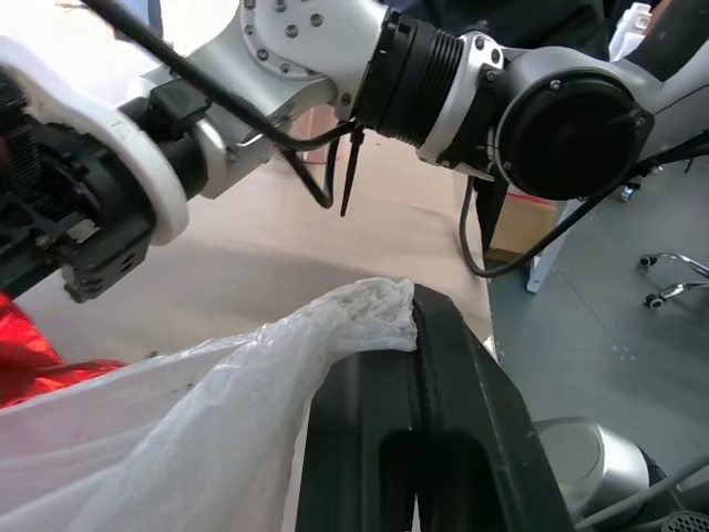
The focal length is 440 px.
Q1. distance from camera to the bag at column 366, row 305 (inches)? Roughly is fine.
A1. ~3in.

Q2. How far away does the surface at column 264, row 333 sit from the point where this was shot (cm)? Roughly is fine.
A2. ~7cm.

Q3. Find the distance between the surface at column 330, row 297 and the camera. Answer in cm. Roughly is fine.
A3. ~8cm.

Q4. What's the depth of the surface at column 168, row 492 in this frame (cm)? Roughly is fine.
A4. ~6cm.

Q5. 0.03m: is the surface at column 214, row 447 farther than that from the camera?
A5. Yes.

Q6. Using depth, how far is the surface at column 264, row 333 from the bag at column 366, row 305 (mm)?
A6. ~18mm.

